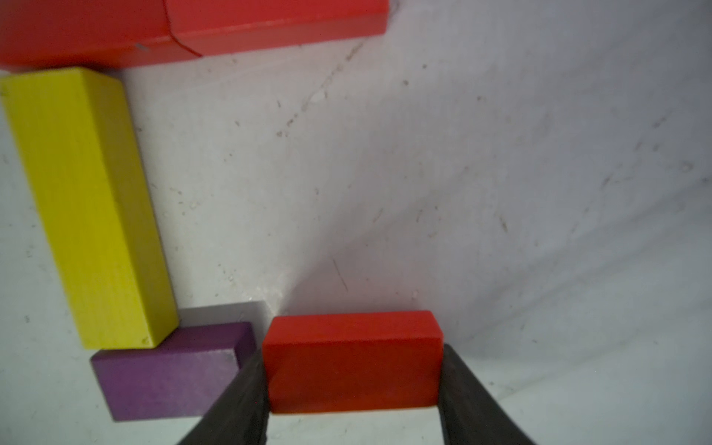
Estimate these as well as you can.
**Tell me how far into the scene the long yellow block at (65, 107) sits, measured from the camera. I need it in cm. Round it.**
8 centimetres

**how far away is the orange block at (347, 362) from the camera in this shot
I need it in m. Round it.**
0.08 metres

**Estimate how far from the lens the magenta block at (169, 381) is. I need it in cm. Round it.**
10 centimetres

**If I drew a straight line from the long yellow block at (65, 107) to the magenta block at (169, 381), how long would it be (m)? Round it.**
0.09 metres

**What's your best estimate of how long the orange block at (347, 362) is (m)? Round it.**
0.06 metres

